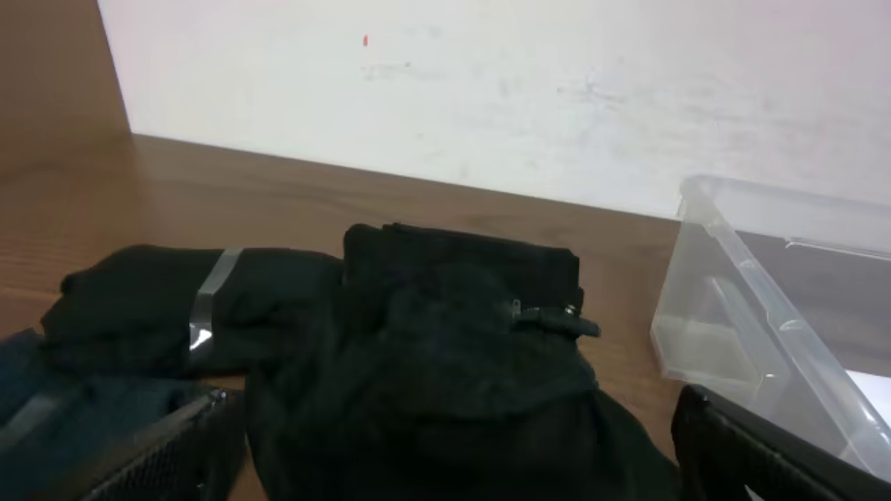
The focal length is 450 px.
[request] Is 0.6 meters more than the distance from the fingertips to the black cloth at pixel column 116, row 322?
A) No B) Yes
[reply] B)
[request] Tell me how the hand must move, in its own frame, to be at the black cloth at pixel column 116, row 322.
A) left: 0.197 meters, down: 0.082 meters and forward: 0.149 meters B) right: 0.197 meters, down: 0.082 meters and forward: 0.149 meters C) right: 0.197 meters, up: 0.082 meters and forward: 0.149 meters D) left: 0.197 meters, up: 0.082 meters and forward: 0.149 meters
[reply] A)
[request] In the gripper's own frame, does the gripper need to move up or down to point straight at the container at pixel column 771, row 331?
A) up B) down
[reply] B)
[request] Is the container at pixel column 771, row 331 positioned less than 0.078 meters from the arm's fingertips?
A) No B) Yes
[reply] A)
